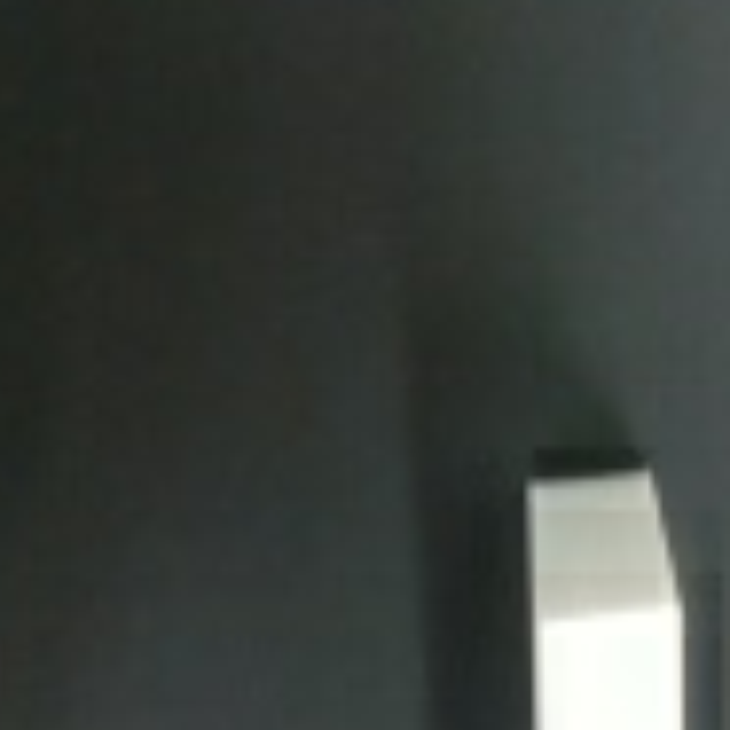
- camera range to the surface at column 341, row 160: 20 cm
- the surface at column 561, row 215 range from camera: 20 cm
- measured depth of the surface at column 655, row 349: 20 cm
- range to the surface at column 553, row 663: 18 cm
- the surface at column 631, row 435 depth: 20 cm
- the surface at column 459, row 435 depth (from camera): 20 cm
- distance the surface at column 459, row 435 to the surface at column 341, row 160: 3 cm
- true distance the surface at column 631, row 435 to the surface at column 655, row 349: 1 cm
